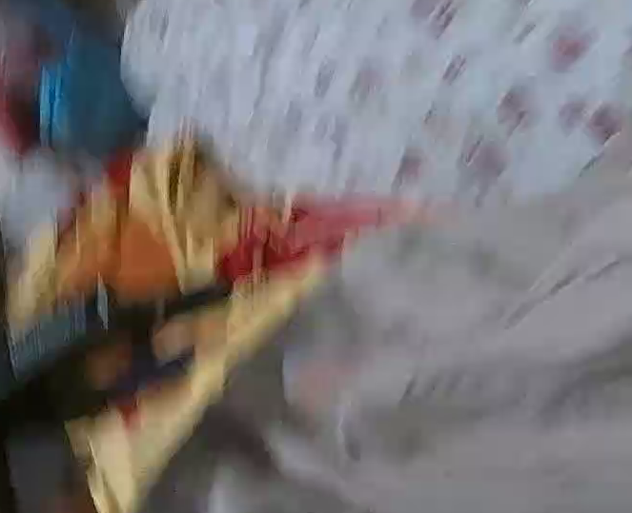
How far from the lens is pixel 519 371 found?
19.4 cm

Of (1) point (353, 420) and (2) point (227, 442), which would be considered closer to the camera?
(1) point (353, 420)

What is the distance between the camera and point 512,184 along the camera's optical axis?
1.293 feet

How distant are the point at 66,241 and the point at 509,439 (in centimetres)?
62.8

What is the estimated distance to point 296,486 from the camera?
0.750 feet

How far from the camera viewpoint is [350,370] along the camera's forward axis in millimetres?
256

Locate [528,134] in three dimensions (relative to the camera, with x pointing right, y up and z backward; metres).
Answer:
(0.138, 0.086, -0.372)

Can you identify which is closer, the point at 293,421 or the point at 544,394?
the point at 544,394

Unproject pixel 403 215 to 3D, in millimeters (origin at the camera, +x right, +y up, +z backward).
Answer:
(73, 35, -491)

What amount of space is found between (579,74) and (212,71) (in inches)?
19.18

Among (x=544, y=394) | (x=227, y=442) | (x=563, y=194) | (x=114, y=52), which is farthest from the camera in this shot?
(x=114, y=52)

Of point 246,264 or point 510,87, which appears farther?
point 246,264

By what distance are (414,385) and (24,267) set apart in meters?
0.639

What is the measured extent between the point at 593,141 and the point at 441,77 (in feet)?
0.442

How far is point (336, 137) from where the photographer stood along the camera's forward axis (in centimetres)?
53.2

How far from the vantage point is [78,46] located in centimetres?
101.3

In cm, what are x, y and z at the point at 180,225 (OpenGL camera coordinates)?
(-15.2, 3.8, -64.4)

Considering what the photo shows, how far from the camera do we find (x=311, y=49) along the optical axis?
1.827 feet

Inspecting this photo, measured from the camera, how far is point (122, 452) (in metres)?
0.389

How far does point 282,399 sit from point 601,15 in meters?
0.294

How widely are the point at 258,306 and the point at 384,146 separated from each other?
0.166 metres

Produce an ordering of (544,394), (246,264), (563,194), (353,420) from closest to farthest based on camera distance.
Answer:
(544,394), (353,420), (563,194), (246,264)

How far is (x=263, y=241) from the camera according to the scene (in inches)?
23.10
